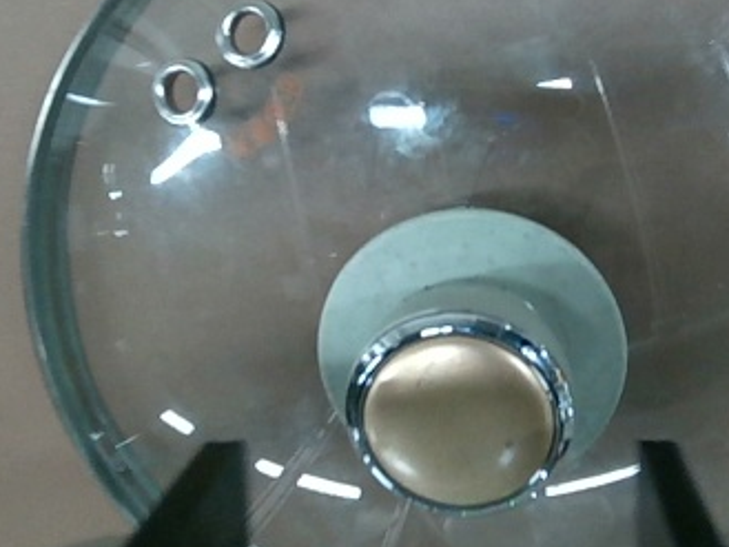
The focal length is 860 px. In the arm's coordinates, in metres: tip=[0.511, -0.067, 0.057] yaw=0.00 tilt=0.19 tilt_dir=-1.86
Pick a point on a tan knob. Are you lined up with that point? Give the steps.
Tan knob: pixel (459, 417)
Where the gripper would land: (444, 454)
Error right in the image ~ 0.003 m
Error up in the image ~ 0.008 m
Image right, in the arm's axes = (cos(yaw), sin(yaw)) = (cos(0.00), sin(0.00)) = (1.000, 0.000)
Image up, in the arm's axes = (-sin(yaw), cos(yaw)) = (0.000, 1.000)
Move = error right * image right + error up * image up = 0.003 * (1.000, 0.000) + 0.008 * (0.000, 1.000) = (0.003, 0.008) m
New position = tip + move = (0.511, -0.067) + (0.003, 0.008) = (0.514, -0.059) m
Length of the move = sqrt(0.003**2 + 0.008**2) = 0.009 m
Lined up (within 0.02 m)? 0.009 < 0.02, so yes
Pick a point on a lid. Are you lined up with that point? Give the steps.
Lid: pixel (535, 36)
Where the gripper would land: (444, 454)
Error right in the image ~ 0.018 m
Error up in the image ~ 0.074 m
Image right, in the arm's axes = (cos(yaw), sin(yaw)) = (cos(0.00), sin(0.00)) = (1.000, 0.000)
Image up, in the arm's axes = (-sin(yaw), cos(yaw)) = (0.000, 1.000)
Move = error right * image right + error up * image up = 0.018 * (1.000, 0.000) + 0.074 * (0.000, 1.000) = (0.018, 0.074) m
New position = tip + move = (0.511, -0.067) + (0.018, 0.074) = (0.529, 0.007) m
Length of the move = sqrt(0.018**2 + 0.074**2) = 0.076 m
Lined up (within 0.02 m)? 0.076 >= 0.02, so no
